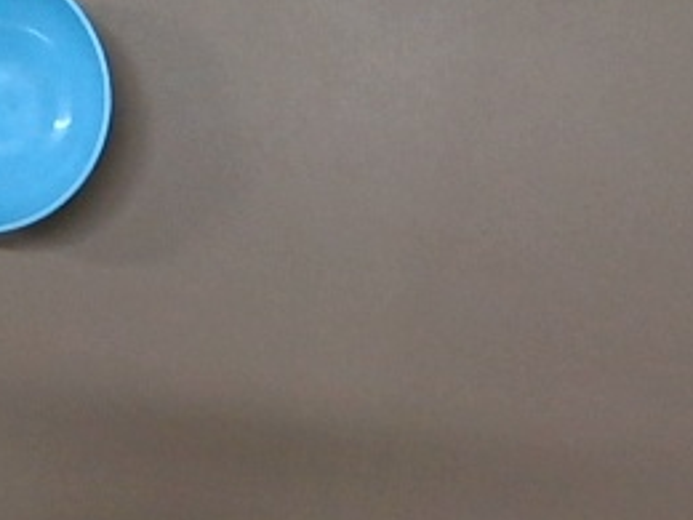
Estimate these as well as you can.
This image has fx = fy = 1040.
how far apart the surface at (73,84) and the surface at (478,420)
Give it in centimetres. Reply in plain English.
Taking depth into account, the surface at (73,84) and the surface at (478,420) are 28.4 centimetres apart.
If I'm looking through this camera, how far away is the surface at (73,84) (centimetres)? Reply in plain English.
The surface at (73,84) lies at roughly 54.5 centimetres from the camera.
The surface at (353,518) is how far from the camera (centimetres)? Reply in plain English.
By my estimate, the surface at (353,518) is 57.9 centimetres from the camera.
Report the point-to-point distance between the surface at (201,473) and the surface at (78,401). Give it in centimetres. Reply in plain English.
Straight-line distance, the surface at (201,473) to the surface at (78,401): 7.9 centimetres.
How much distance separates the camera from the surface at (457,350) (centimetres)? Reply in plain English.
The image puts the surface at (457,350) at a depth of 57.5 centimetres.
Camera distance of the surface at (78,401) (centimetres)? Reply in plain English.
In this image, the depth of the surface at (78,401) is roughly 57.1 centimetres.
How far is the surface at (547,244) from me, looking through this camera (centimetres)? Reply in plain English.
Looking through the camera, the surface at (547,244) is about 57.3 centimetres away.
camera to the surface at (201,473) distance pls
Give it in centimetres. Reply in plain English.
The depth of the surface at (201,473) is 57.5 centimetres.
